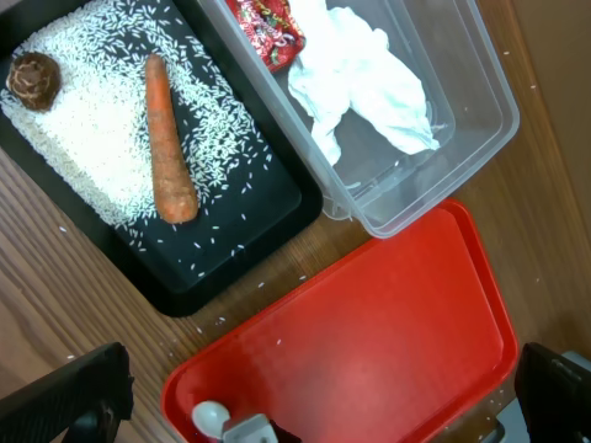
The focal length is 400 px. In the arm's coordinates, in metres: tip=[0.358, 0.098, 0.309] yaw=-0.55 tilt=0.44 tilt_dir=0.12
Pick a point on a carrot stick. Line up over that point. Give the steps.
Carrot stick: pixel (175, 204)
Spot straight below the gripper: (213, 198)
Offset right in the picture ≈ -0.036 m
Offset up in the picture ≈ 0.001 m
Picture right, in the arm's axes = (cos(yaw), sin(yaw)) = (cos(-0.55), sin(-0.55)) = (0.853, -0.523)
Picture up, in the arm's axes = (-sin(yaw), cos(yaw)) = (0.523, 0.853)
Move = offset right × picture right + offset up × picture up = -0.036 × (0.853, -0.523) + 0.001 × (0.523, 0.853) = (-0.030, 0.020) m
New position = tip + move = (0.358, 0.098) + (-0.030, 0.020) = (0.328, 0.118) m
Distance to move = √((-0.030)² + 0.020²) = 0.036 m
Lined up before the move (within 0.02 m)? 0.036 ≥ 0.02, so no
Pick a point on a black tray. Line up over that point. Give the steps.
Black tray: pixel (179, 293)
Spot straight below the gripper: (213, 198)
Offset right in the picture ≈ -0.038 m
Offset up in the picture ≈ -0.093 m
Picture right, in the arm's axes = (cos(yaw), sin(yaw)) = (cos(-0.55), sin(-0.55)) = (0.853, -0.523)
Picture up, in the arm's axes = (-sin(yaw), cos(yaw)) = (0.523, 0.853)
Move = offset right × picture right + offset up × picture up = -0.038 × (0.853, -0.523) + (-0.093) × (0.523, 0.853) = (-0.081, -0.059) m
New position = tip + move = (0.358, 0.098) + (-0.081, -0.059) = (0.277, 0.039) m
Distance to move = √((-0.081)² + (-0.059)²) = 0.100 m
Lined up before the move (within 0.02 m)? 0.100 ≥ 0.02, so no
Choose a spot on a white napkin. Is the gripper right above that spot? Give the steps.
White napkin: pixel (347, 74)
Spot straight below the gripper: (213, 198)
Offset right in the picture ≈ 0.124 m
Offset up in the picture ≈ 0.117 m
Picture right, in the arm's axes = (cos(yaw), sin(yaw)) = (cos(-0.55), sin(-0.55)) = (0.853, -0.523)
Picture up, in the arm's axes = (-sin(yaw), cos(yaw)) = (0.523, 0.853)
Move = offset right × picture right + offset up × picture up = 0.124 × (0.853, -0.523) + 0.117 × (0.523, 0.853) = (0.167, 0.035) m
New position = tip + move = (0.358, 0.098) + (0.167, 0.035) = (0.525, 0.133) m
Distance to move = √(0.167² + 0.035²) = 0.171 m
Lined up (within 0.02 m)? 0.171 ≥ 0.02, so no
